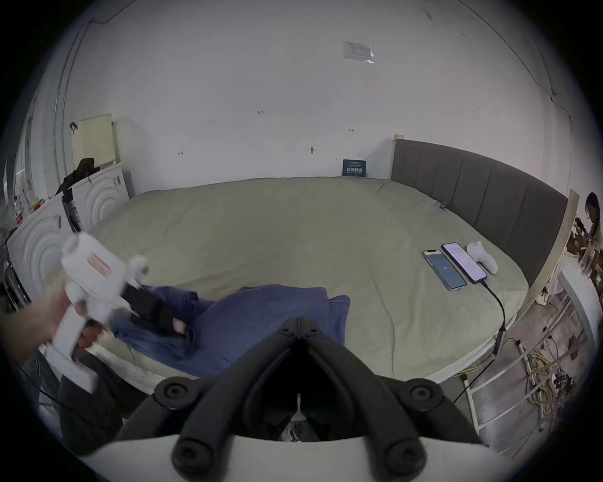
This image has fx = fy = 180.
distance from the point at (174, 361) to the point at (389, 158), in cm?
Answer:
150.6
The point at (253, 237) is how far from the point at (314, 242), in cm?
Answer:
16.7
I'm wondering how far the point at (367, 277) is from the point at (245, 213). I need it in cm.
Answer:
46.6
